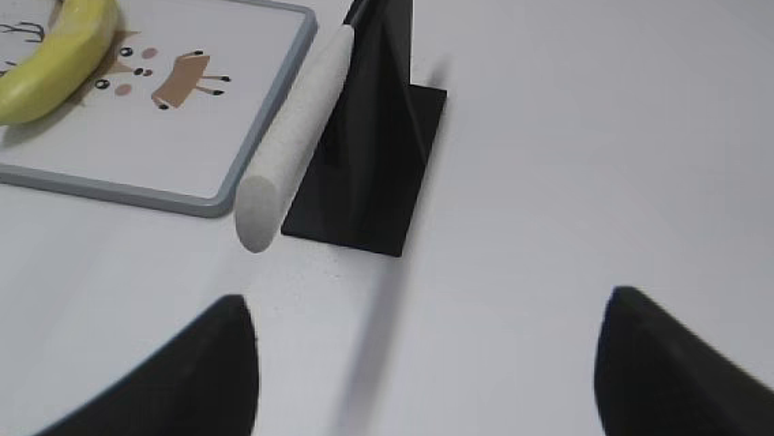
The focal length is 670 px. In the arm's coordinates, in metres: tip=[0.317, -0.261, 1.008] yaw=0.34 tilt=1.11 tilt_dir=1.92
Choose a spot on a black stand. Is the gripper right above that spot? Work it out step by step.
Black stand: pixel (361, 142)
Going straight down, the gripper lands: below the picture
Gap right in the picture: about -0.037 m
Gap up in the picture: about 0.213 m
Picture right, in the arm's axes = (cos(yaw), sin(yaw)) = (cos(0.34), sin(0.34)) = (0.943, 0.333)
Picture up, in the arm's axes = (-sin(yaw), cos(yaw)) = (-0.333, 0.943)
Move = gap right * picture right + gap up * picture up = -0.037 * (0.943, 0.333) + 0.213 * (-0.333, 0.943) = (-0.106, 0.189) m
Target = tip + move = (0.317, -0.261) + (-0.106, 0.189) = (0.211, -0.072) m
Length of the move = sqrt((-0.106)^2 + 0.189^2) = 0.217 m
Lined up (within 0.02 m)? 0.217 >= 0.02, so no
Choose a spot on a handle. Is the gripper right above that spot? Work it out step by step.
Handle: pixel (293, 142)
Going straight down, the gripper lands: below the picture
Gap right in the picture: about -0.054 m
Gap up in the picture: about 0.133 m
Picture right, in the arm's axes = (cos(yaw), sin(yaw)) = (cos(0.34), sin(0.34)) = (0.943, 0.333)
Picture up, in the arm's axes = (-sin(yaw), cos(yaw)) = (-0.333, 0.943)
Move = gap right * picture right + gap up * picture up = -0.054 * (0.943, 0.333) + 0.133 * (-0.333, 0.943) = (-0.095, 0.107) m
Target = tip + move = (0.317, -0.261) + (-0.095, 0.107) = (0.222, -0.154) m
Length of the move = sqrt((-0.095)^2 + 0.107^2) = 0.143 m
Lined up (within 0.02 m)? 0.143 >= 0.02, so no
